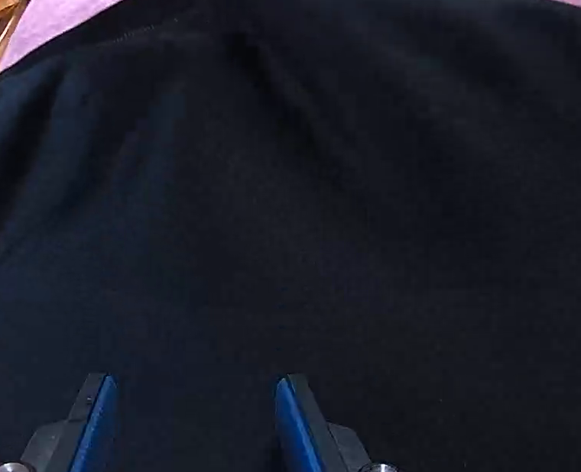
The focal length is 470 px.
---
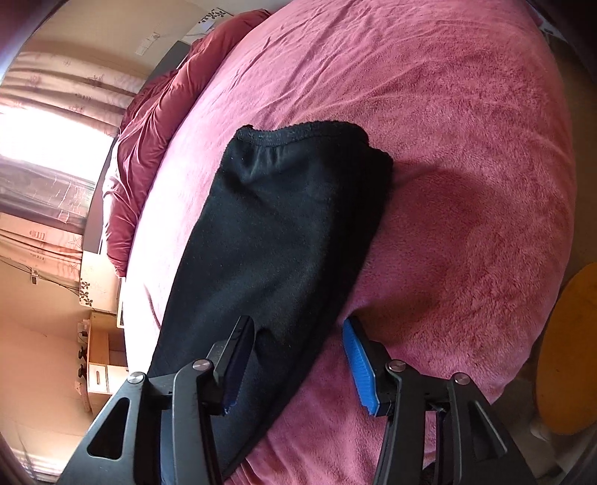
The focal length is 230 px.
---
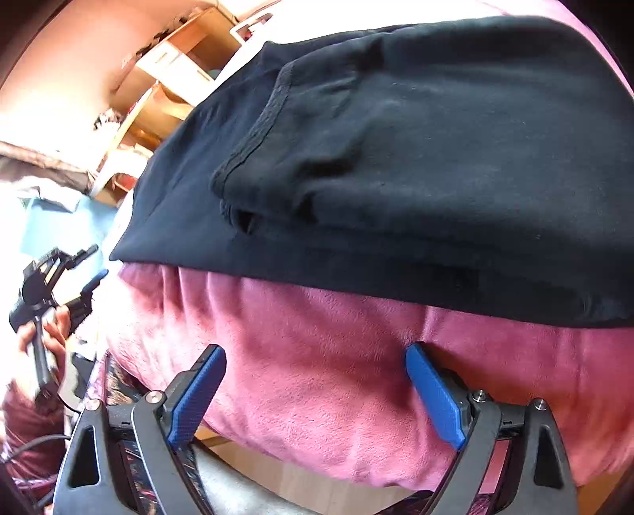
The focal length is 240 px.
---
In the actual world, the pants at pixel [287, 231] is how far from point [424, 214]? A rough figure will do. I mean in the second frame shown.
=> Around 78 mm
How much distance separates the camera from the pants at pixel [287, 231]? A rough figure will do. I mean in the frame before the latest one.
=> Around 136 mm
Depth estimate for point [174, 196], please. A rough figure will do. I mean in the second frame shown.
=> Around 425 mm
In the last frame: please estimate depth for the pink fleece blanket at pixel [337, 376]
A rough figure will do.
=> Around 108 mm
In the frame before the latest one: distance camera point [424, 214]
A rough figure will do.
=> Around 98 mm
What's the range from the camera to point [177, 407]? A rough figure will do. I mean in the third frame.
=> Around 63 mm
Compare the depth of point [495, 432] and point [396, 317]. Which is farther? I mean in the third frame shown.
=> Point [396, 317]
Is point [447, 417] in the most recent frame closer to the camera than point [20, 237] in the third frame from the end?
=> Yes
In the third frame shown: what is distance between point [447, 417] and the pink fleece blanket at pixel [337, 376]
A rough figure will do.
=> Around 57 mm
